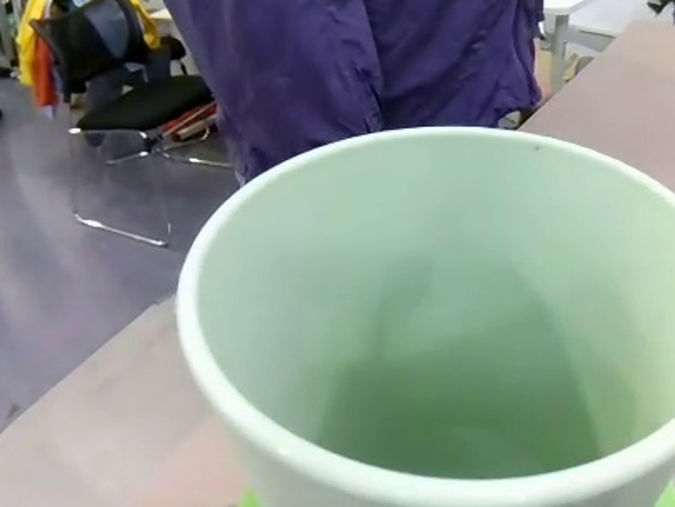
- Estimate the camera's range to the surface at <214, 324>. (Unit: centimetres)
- 9.3 cm
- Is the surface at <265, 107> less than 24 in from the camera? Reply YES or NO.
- YES
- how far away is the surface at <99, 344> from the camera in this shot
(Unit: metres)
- 1.507 m
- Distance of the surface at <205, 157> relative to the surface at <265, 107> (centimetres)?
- 192.9 cm
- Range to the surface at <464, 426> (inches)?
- 5.8 in
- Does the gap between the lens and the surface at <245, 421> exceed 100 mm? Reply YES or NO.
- NO
